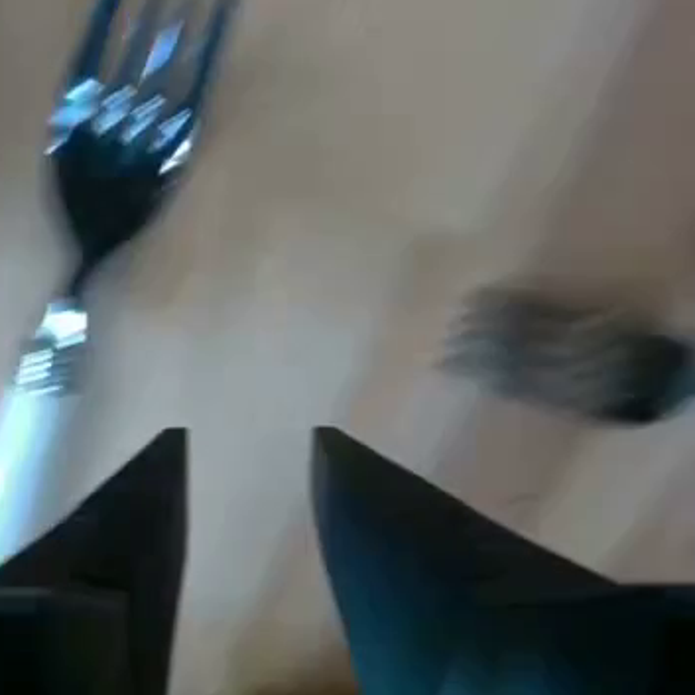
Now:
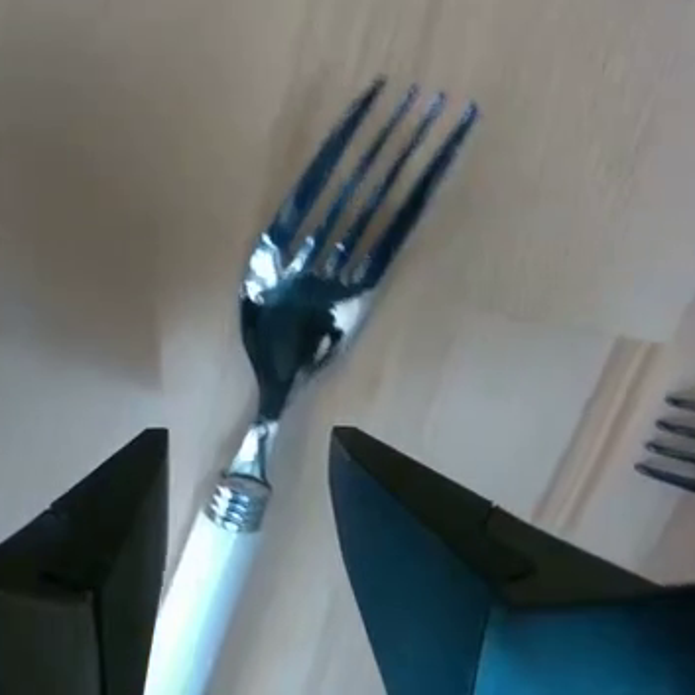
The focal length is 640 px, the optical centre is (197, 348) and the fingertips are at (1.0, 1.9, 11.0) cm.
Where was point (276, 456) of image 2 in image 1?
[91, 323]
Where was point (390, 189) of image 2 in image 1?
[180, 51]
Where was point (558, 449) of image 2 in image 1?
[363, 340]
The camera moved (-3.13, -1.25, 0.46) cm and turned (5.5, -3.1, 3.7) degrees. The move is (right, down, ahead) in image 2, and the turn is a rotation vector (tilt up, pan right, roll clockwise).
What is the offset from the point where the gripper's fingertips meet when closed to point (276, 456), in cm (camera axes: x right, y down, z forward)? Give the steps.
In image 1: (91, 323)
Lens distortion: small
Corrected for the turn = (91, 323) rotated by (-5.5, 3.1, -3.7) degrees = (127, 390)
Parallax in x = 127 - 276 = -149 px
Pixels from centre = 127 - 197 = -70 px
Depth = (focal length · move right - pixels from centre · move ahead) / parallax = (640 · (-3.13) - (-70) · 0.46) / (-149) = (-2003.2 - (-32.2)) / (-149) = -1971 / (-149) = 13.2 cm
Right of the camera = (x - centre x) · depth / focal length = (276 - 197) · 13.2 / 640 = 1.6 cm
Down from the camera = (y - centre y) · depth / focal length = (456 - 348) · 13.2 / 640 = 2.2 cm
Offset = (right, down, depth) - fingertips = (1.6, 2.2, 13.2) - (1.0, 1.9, 11.0) = (0.6, 0.3, 2.2) cm
Would closing now pinch that exact spot? no
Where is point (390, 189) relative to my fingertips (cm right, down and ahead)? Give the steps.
In image 1: (180, 51)
Lens distortion: small
Corrected for the turn = (180, 51) rotated by (-5.5, 3.1, -3.7) degrees = (198, 123)
Parallax in x = 198 - 390 = -192 px
Pixels from centre = 198 - 197 = 1 px
Depth = (focal length · move right - pixels from centre · move ahead) / parallax = (640 · (-3.13) - 1 · 0.46) / (-192) = (-2003.2 - 0.46) / (-192) = -2003.66 / (-192) = 10.4 cm
Right of the camera = (x - centre x) · depth / focal length = (390 - 197) · 10.4 / 640 = 3.1 cm
Down from the camera = (y - centre y) · depth / focal length = (189 - 348) · 10.4 / 640 = -2.6 cm
Offset = (right, down, depth) - fingertips = (3.1, -2.6, 10.4) - (1.0, 1.9, 11.0) = (2.1, -4.5, -0.6) cm
Would closing now pinch that exact spot? no
